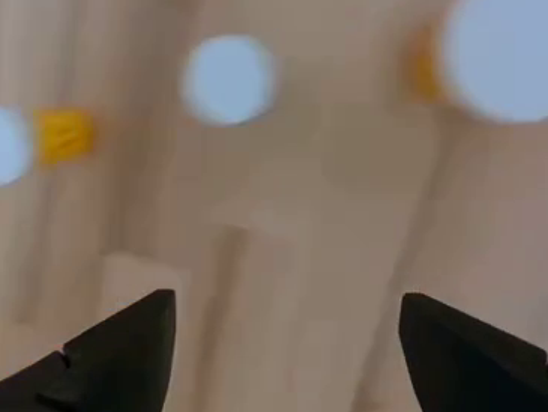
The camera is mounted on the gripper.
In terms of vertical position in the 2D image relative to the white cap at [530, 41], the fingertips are further down.
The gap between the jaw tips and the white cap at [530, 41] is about 10.1 cm.
